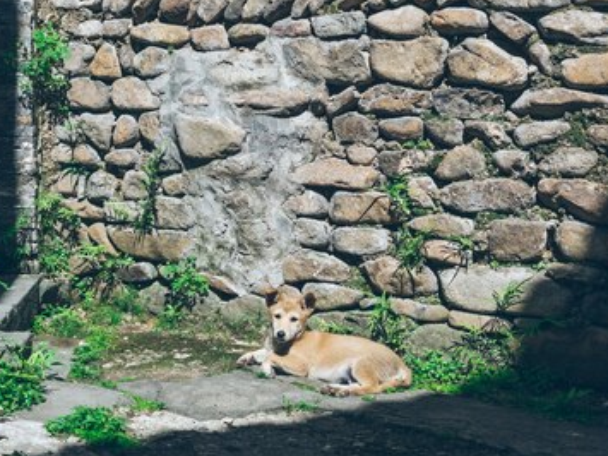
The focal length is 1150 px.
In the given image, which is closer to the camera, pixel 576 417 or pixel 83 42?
pixel 576 417

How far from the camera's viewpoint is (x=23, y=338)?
6224 millimetres

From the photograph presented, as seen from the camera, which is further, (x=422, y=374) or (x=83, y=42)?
(x=83, y=42)

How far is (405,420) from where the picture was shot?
578cm

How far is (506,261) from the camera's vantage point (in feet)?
21.3

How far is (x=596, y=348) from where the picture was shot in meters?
6.24

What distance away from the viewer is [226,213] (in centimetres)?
736

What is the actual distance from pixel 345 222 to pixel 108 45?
6.90ft

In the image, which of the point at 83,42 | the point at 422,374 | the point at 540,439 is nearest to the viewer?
the point at 540,439

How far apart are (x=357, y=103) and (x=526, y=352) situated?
1.75 meters

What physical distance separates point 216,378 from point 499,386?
155 cm

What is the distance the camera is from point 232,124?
7290mm

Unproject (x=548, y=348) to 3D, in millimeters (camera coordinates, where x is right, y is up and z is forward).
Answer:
(1332, -656, 6361)

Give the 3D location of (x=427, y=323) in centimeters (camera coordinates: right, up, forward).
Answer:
(71, -55, 673)

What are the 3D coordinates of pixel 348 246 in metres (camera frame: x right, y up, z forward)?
(0.27, -0.11, 6.94)

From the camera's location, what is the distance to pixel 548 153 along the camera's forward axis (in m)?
6.36

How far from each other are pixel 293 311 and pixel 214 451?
4.86ft

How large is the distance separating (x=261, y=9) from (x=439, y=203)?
5.45 ft

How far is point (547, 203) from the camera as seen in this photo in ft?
20.9

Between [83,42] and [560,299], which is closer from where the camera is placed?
[560,299]

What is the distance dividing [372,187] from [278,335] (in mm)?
1087

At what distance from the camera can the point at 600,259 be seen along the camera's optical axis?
623 centimetres

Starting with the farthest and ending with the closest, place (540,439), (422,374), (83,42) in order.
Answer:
(83,42) > (422,374) > (540,439)
